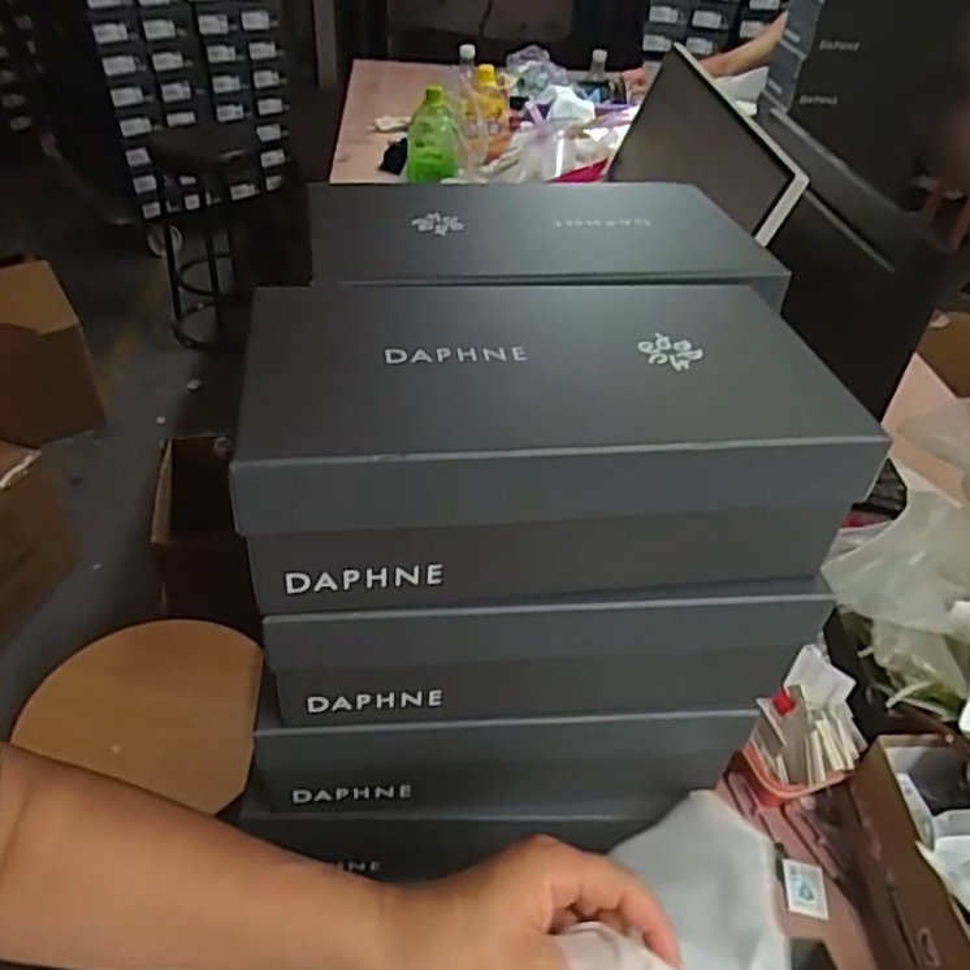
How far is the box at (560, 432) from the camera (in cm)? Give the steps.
Edge pixels: (234, 448), (887, 448)
Real size: about 35.9 cm
Apparent size = 887 - 234 = 653 px
Focal length: about 790 px
Depth = focal length * real size / apparent size = 790 * 35.9 / 653 = 43.4 cm
